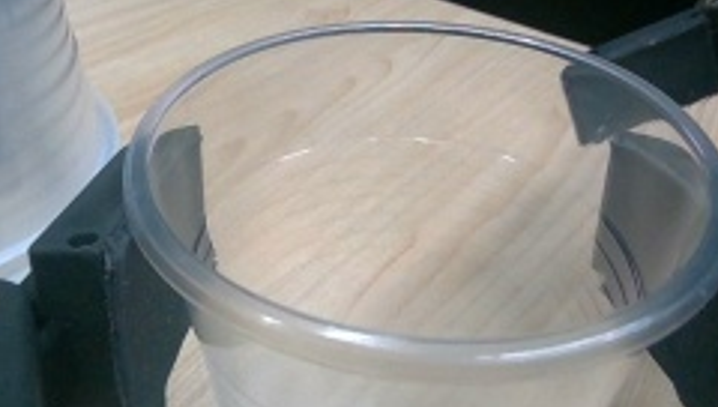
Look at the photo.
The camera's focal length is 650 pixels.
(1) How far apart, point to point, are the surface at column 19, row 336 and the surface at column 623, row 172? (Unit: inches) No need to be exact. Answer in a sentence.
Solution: The distance from the surface at column 19, row 336 to the surface at column 623, row 172 is 3 inches.
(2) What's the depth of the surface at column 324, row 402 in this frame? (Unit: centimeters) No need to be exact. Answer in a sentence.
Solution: The distance from the camera to the surface at column 324, row 402 is 7 centimeters.
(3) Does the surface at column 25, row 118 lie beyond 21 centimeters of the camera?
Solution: no
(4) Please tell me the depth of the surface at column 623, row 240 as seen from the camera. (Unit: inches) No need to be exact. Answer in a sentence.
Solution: The surface at column 623, row 240 sits 4 inches from the camera.
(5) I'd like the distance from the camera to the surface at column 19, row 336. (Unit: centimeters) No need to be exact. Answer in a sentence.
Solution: The surface at column 19, row 336 has a depth from the camera of 6 centimeters.
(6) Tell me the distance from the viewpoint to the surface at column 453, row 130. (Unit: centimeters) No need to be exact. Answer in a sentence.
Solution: In this image, the depth of the surface at column 453, row 130 is roughly 14 centimeters.
